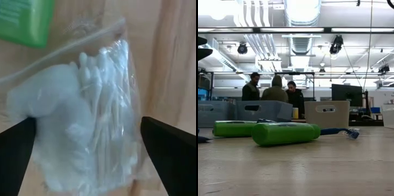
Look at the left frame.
Are the gripper fingertips closer than 150 millimeters to the bright green plastic pack at x=12, y=17?
yes
